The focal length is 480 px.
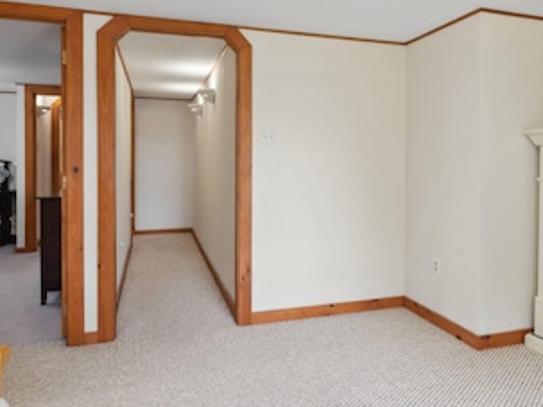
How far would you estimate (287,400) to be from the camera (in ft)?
8.32

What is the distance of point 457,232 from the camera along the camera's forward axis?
3209 mm

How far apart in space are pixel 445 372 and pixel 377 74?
7.40 ft

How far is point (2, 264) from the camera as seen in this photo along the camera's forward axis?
6016 millimetres

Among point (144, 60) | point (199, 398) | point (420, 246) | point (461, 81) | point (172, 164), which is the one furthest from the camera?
point (172, 164)

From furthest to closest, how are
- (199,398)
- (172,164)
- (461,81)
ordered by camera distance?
(172,164) > (461,81) > (199,398)

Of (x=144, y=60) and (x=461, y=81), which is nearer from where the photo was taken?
(x=461, y=81)

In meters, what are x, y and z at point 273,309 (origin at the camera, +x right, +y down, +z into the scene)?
(0.04, 0.79, 3.72)

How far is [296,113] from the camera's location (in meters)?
3.67

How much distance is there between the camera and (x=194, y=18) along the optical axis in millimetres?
3342

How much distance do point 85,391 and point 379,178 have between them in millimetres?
2463

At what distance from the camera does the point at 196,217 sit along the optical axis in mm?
7354

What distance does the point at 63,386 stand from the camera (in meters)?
2.80

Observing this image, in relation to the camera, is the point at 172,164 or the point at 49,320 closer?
the point at 49,320

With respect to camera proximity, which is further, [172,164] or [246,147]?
[172,164]

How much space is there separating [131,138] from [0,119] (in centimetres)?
205

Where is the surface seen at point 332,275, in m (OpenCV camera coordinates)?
(0.51, 0.55, 3.83)

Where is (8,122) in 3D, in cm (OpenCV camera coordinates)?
(-379, -122, 745)

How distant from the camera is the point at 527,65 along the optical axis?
298 cm

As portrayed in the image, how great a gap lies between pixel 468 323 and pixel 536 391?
67 centimetres

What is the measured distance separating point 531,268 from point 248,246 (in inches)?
78.1

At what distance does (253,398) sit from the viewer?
2.57 metres

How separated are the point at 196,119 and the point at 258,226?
428 centimetres
